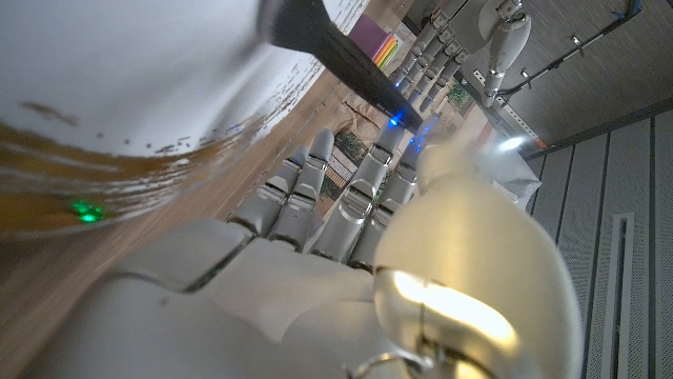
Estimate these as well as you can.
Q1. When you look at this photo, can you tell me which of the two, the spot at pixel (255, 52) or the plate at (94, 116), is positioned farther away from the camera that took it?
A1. the spot at pixel (255, 52)

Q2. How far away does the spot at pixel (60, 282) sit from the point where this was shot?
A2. 0.4 feet

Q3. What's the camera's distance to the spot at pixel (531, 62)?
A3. 5.5 feet

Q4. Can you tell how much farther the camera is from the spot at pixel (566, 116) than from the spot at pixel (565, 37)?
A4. 1.0 feet

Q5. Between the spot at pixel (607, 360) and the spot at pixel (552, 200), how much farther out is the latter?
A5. 2.2 feet

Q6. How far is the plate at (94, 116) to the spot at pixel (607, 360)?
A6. 5.9 feet

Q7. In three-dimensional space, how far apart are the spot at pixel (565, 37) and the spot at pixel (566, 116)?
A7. 1.9 feet

